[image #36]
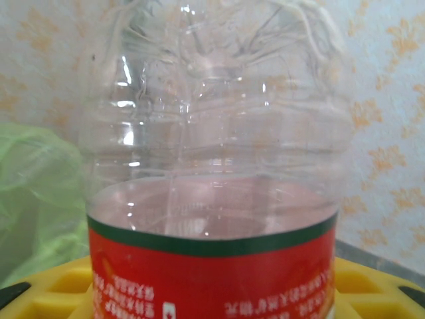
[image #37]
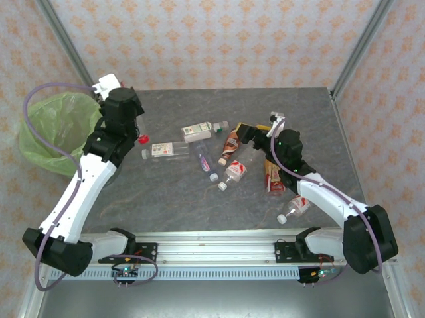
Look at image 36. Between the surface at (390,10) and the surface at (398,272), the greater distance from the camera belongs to the surface at (398,272).
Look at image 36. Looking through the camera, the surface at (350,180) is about 502mm away.
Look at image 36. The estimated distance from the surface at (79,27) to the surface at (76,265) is 431mm.
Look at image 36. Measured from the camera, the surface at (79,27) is 398mm away.
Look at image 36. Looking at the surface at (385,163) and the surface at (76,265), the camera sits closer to the surface at (76,265).
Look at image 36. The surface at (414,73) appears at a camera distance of 372mm.
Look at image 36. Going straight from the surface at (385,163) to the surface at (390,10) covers 242mm.
